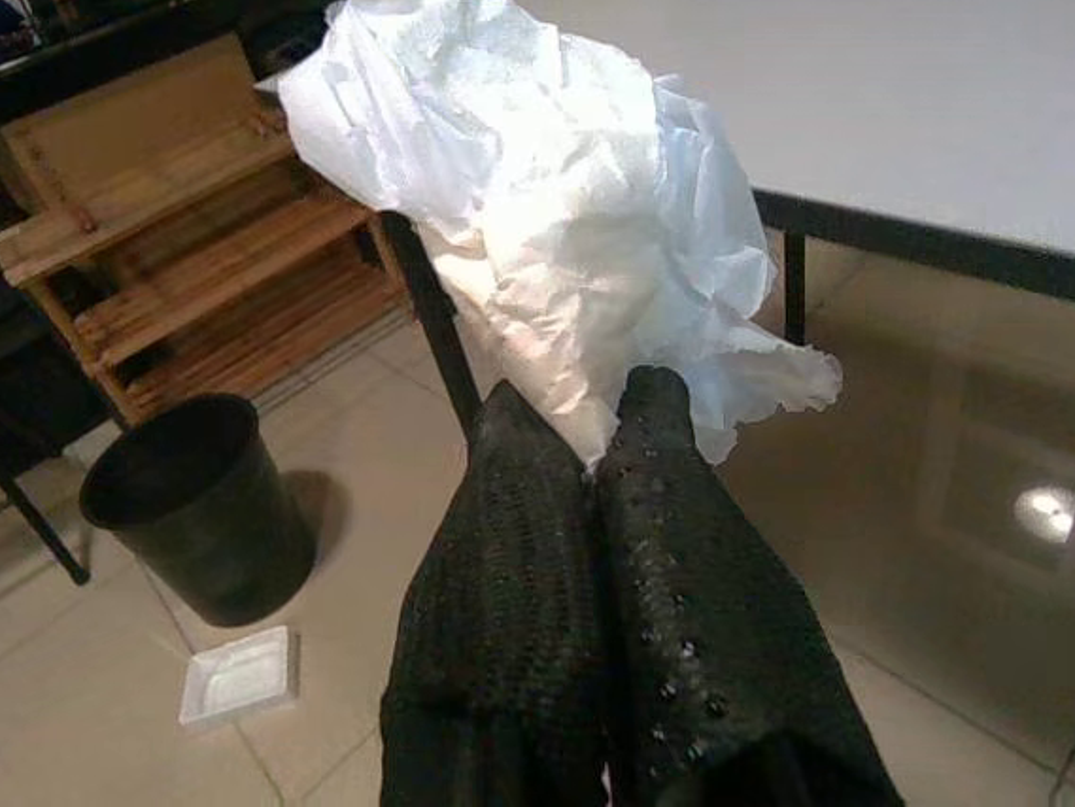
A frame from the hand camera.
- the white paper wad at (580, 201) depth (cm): 8.2
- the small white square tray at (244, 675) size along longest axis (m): 0.150
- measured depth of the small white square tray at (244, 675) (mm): 984
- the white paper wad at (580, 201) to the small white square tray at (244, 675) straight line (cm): 105.5
